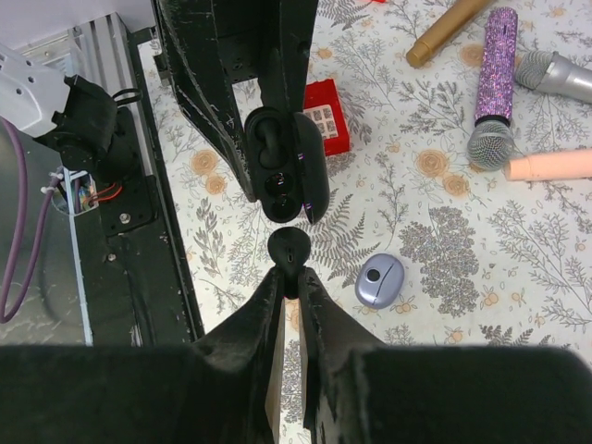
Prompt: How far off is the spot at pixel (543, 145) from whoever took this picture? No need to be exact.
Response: 50 centimeters

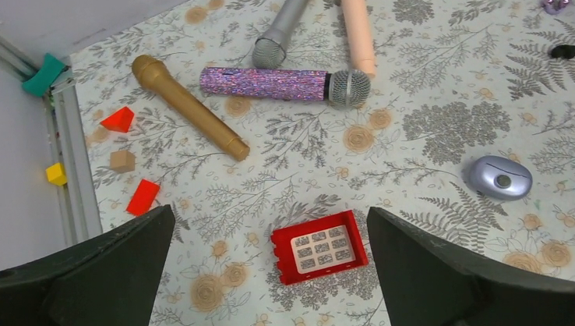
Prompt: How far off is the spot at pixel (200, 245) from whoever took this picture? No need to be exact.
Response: 43 centimeters

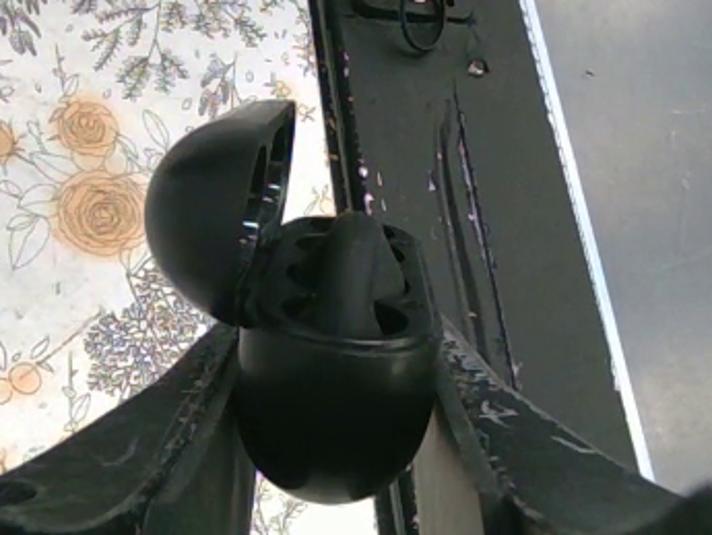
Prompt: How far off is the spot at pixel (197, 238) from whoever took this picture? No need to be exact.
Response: 10 centimeters

